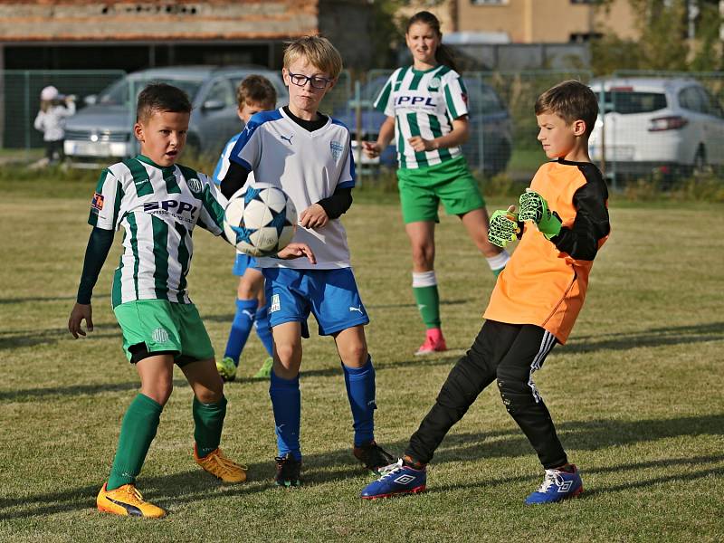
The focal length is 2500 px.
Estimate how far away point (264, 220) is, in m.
9.992
